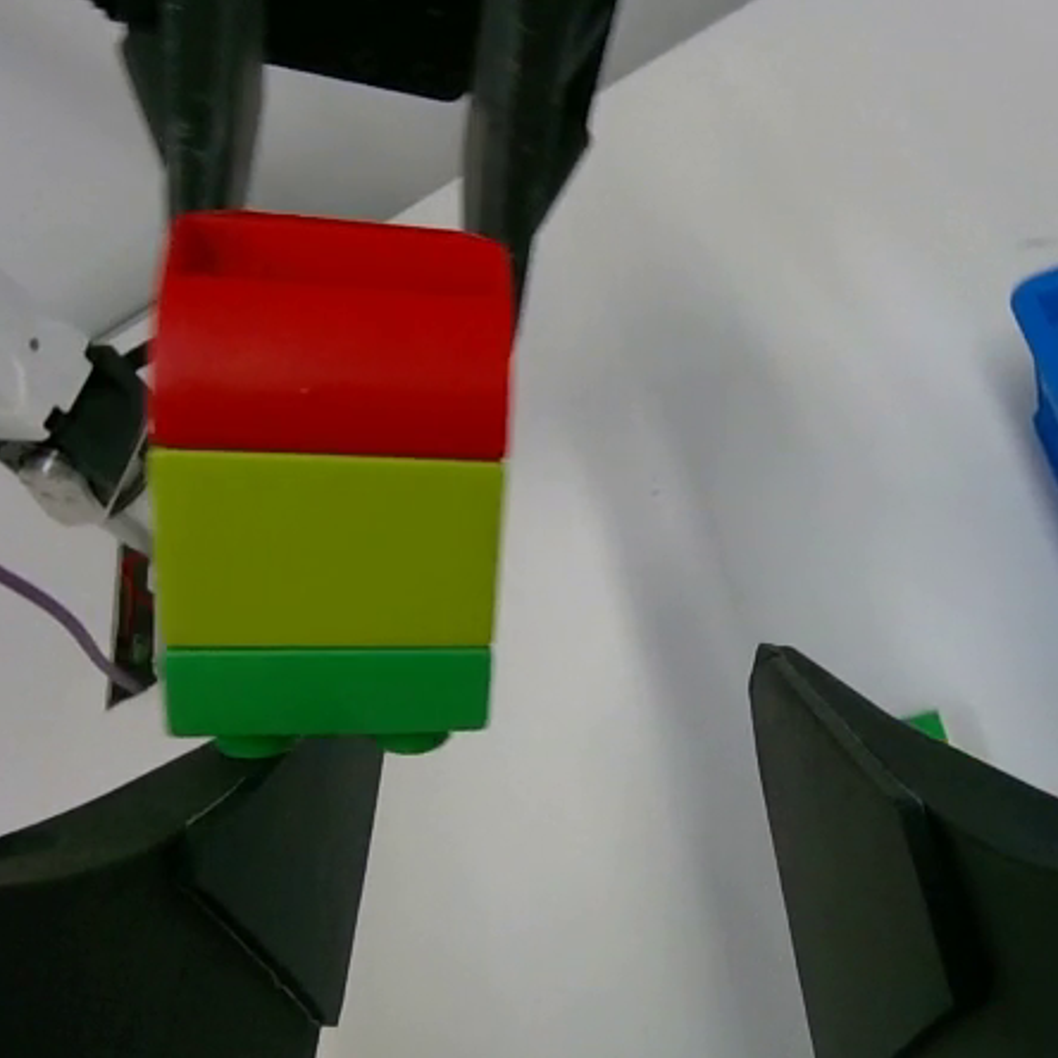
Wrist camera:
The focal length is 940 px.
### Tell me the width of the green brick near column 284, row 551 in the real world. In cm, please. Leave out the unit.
1.8

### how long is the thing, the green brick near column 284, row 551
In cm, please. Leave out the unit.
3.1

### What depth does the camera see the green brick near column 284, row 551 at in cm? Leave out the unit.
8.5

